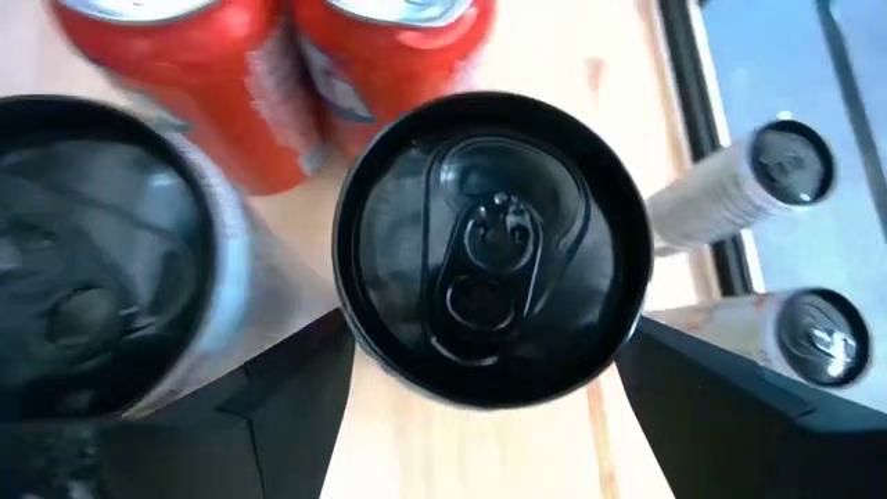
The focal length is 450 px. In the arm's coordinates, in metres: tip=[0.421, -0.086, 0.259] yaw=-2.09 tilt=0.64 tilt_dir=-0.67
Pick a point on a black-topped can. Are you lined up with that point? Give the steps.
Black-topped can: pixel (494, 247)
Where the gripper would land if it went straight down: (495, 327)
Gap right in the picture: about -0.004 m
Gap up in the picture: about 0.015 m
Picture right, in the arm's axes = (cos(yaw), sin(yaw)) = (cos(-2.09), sin(-2.09)) = (-0.496, -0.868)
Picture up, in the arm's axes = (-sin(yaw), cos(yaw)) = (0.868, -0.496)
Move = gap right * picture right + gap up * picture up = -0.004 * (-0.496, -0.868) + 0.015 * (0.868, -0.496) = (0.015, -0.004) m
New position = tip + move = (0.421, -0.086) + (0.015, -0.004) = (0.436, -0.090) m
Length of the move = sqrt(0.015^2 + (-0.004)^2) = 0.016 m
Lined up (within 0.02 m)? 0.016 < 0.02, so yes
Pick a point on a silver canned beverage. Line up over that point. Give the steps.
Silver canned beverage: pixel (765, 178)
Where the gripper would land if it went straight down: (495, 327)
Gap right in the picture: about 0.186 m
Gap up in the picture: about 0.099 m
Picture right, in the arm's axes = (cos(yaw), sin(yaw)) = (cos(-2.09), sin(-2.09)) = (-0.496, -0.868)
Picture up, in the arm's axes = (-sin(yaw), cos(yaw)) = (0.868, -0.496)
Move = gap right * picture right + gap up * picture up = 0.186 * (-0.496, -0.868) + 0.099 * (0.868, -0.496) = (-0.006, -0.211) m
New position = tip + move = (0.421, -0.086) + (-0.006, -0.211) = (0.415, -0.297) m
Length of the move = sqrt((-0.006)^2 + (-0.211)^2) = 0.211 m
Already lined up (within 0.02 m)? 0.211 >= 0.02, so no
